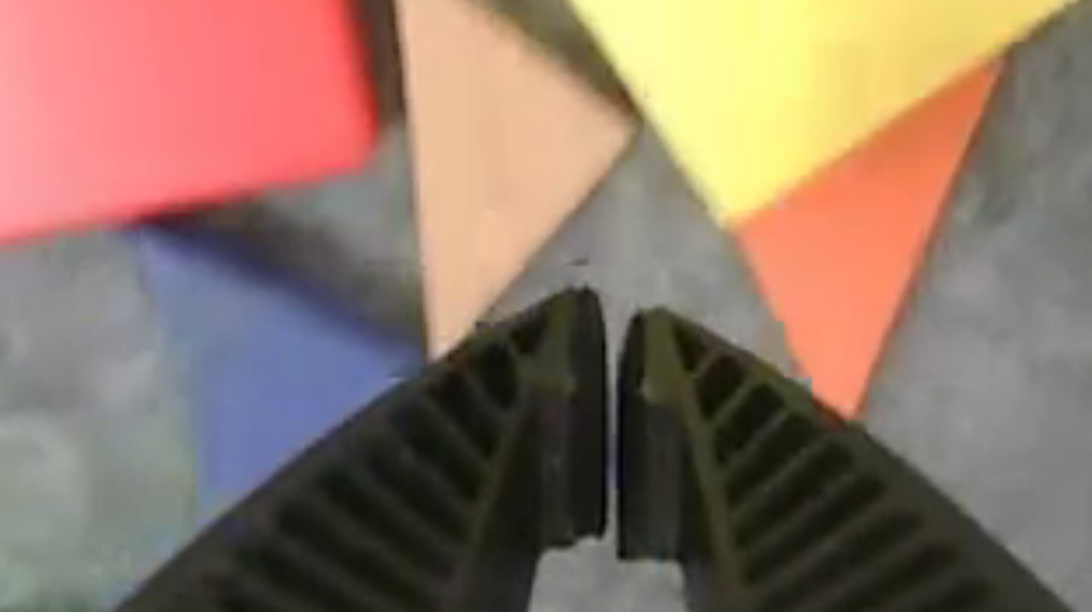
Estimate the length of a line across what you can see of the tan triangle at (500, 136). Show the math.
Real size ≈ 2.5 cm
Edges: (410, 145), (633, 124)
Size in pixels = √((633 − 410)² + (145 − 124)²) = 224 px
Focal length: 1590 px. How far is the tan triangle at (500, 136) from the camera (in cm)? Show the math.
Depth = focal length × real size / size in pixels = 1590 × 2.5 / 224 = 17.7 cm
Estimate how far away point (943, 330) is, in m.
0.19
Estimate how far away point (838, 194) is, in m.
0.18
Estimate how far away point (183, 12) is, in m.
0.17
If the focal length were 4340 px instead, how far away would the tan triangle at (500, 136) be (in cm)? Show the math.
Depth = focal length × real size / size in pixels = 4340 × 2.5 / 224 = 48.4 cm
